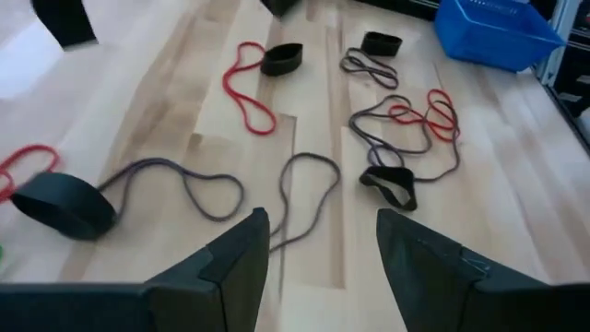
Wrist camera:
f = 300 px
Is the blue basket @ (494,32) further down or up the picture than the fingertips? Up
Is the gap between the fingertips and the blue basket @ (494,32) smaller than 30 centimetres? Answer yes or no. No
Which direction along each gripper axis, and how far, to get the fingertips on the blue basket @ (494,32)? Right: 24.3 centimetres; up: 9.0 centimetres; forward: 32.4 centimetres
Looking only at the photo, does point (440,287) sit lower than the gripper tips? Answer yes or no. Yes
